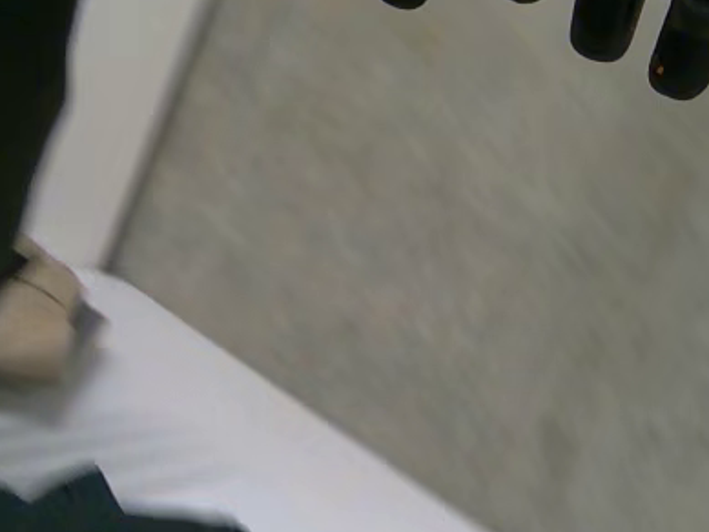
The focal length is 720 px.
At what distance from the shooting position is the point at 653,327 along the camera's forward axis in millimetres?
596

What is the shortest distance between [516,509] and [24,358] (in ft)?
1.393

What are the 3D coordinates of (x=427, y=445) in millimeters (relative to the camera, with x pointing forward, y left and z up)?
(693, -71, -173)

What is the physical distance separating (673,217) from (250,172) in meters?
0.431

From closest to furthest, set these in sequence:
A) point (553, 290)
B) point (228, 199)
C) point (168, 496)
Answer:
point (168, 496)
point (553, 290)
point (228, 199)

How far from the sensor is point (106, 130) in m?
0.812

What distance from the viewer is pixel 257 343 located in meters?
0.803

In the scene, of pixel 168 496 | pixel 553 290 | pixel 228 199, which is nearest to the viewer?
pixel 168 496

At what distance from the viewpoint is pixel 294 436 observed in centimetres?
70.1

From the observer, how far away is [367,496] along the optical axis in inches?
25.17

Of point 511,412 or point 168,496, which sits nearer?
point 168,496

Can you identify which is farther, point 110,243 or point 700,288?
point 110,243

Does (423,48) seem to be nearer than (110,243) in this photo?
Yes

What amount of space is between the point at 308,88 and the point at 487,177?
21.4 centimetres

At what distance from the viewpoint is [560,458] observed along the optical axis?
24.51 inches

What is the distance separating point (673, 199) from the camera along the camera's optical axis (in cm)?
59.3

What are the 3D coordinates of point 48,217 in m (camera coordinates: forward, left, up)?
(0.808, 0.340, 0.054)

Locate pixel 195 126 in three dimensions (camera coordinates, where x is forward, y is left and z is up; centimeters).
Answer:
(81.4, 17.8, 15.7)

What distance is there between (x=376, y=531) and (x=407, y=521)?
3.3 centimetres

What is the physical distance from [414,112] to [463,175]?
0.080 m

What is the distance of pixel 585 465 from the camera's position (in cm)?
61.0

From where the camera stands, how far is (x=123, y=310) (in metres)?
0.772

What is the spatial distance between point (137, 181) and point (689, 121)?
0.608 m
